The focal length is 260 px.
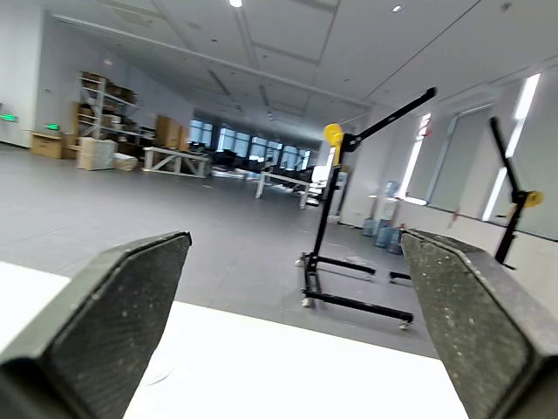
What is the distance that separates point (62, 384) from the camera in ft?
0.154

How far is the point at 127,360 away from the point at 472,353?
83mm

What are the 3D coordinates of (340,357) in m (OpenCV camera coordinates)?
(0.077, 0.200, 0.395)

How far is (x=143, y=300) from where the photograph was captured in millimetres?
71

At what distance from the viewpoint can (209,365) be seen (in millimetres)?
322

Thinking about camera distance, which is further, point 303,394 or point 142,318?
point 303,394

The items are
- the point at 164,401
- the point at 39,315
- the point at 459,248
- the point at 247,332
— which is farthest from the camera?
the point at 247,332

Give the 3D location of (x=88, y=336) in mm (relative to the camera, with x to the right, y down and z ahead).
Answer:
(-40, 23, 53)

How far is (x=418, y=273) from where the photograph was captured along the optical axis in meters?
0.087

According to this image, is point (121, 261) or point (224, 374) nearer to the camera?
point (121, 261)

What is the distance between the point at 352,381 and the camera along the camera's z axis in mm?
353

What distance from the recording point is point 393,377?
38.0cm

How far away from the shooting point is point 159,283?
0.079 m

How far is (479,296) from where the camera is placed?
0.199 ft

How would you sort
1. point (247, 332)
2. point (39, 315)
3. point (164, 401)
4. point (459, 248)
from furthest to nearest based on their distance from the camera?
1. point (247, 332)
2. point (164, 401)
3. point (459, 248)
4. point (39, 315)

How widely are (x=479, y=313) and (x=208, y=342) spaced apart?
362 mm

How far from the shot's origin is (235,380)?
312mm

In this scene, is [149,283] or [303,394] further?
[303,394]

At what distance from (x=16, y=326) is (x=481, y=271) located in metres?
0.450

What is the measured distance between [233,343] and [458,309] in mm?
356

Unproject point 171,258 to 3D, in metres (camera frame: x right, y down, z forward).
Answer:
(-0.038, 0.012, 0.085)

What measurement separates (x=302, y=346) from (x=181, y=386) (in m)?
0.178

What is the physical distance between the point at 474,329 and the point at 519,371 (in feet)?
0.044
